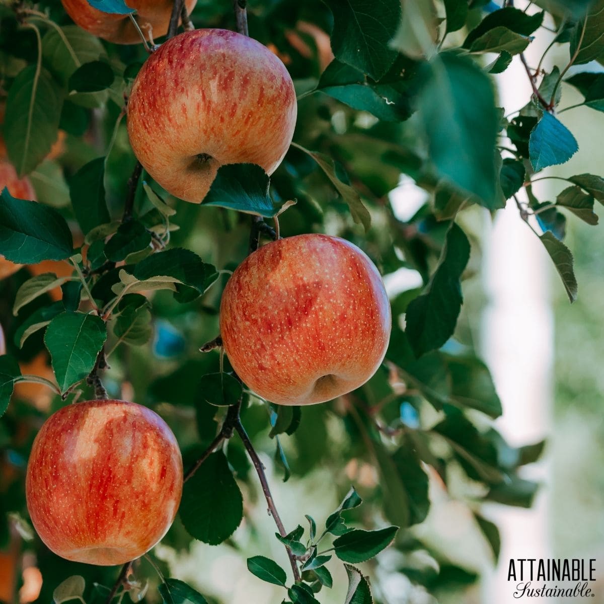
The real-world width of the apple located at [209, 109] is close to 0.08 m.
The camera's distance to the thin twig located at [266, 492] comes out to 0.54 m.
